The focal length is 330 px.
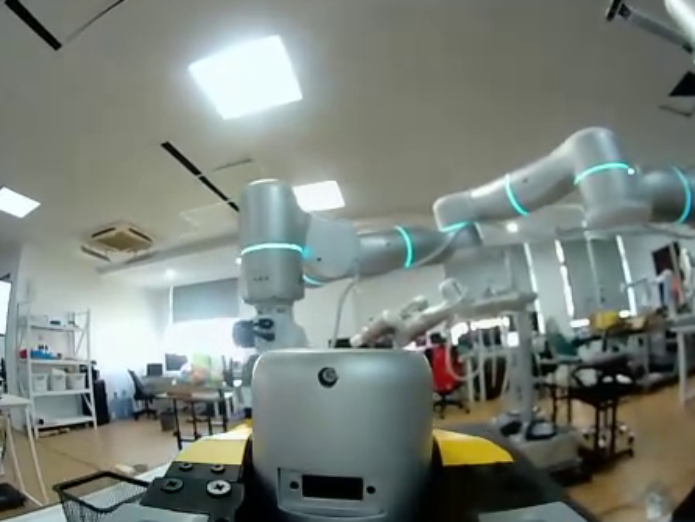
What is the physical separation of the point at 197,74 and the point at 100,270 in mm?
4452

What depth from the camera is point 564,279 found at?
4.781 meters

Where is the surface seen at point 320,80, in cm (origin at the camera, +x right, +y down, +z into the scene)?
(-18.0, -120.9, 196.0)

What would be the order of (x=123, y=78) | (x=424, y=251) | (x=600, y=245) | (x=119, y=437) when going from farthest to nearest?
(x=600, y=245)
(x=119, y=437)
(x=123, y=78)
(x=424, y=251)

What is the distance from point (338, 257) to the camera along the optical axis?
22.03 inches

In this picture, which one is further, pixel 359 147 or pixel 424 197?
pixel 424 197

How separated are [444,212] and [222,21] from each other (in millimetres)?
1643

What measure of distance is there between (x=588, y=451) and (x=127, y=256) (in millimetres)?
6026

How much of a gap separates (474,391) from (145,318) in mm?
5774

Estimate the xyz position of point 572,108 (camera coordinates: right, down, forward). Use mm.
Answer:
(1884, -1352, 2102)

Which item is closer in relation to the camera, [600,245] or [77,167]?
[77,167]

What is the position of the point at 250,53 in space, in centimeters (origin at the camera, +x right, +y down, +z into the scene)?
(-55.7, -121.7, 158.5)

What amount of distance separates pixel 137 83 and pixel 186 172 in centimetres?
116.8

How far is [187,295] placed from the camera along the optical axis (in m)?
5.305

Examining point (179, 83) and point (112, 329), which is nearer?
point (179, 83)

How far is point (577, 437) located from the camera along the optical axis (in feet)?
4.705

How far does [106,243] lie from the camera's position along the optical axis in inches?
144.83

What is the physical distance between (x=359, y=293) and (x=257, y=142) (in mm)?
3248

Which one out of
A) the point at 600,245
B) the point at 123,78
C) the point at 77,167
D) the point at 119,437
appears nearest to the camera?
the point at 123,78

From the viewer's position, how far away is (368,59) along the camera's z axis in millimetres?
1819

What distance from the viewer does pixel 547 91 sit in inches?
77.71

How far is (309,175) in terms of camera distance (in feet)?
10.215

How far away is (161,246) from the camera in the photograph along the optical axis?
4.259m
